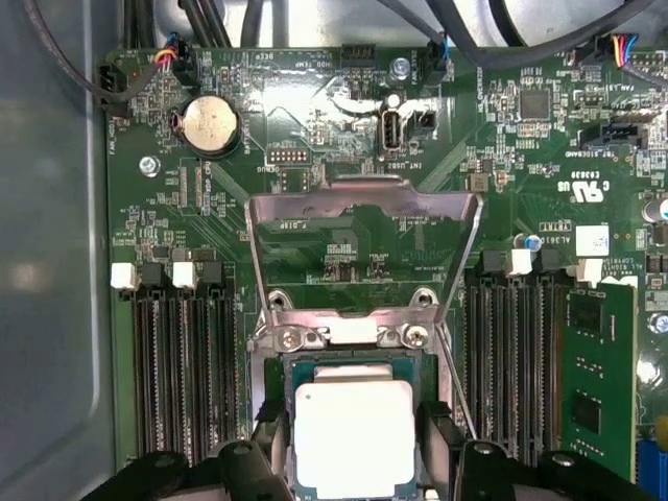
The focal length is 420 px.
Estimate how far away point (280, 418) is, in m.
0.138
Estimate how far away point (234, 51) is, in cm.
15.4
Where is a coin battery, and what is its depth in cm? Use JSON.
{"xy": [213, 125], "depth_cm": 14.9}
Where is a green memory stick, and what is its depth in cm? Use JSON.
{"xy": [596, 376], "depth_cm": 13.7}
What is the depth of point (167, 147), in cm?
15.4
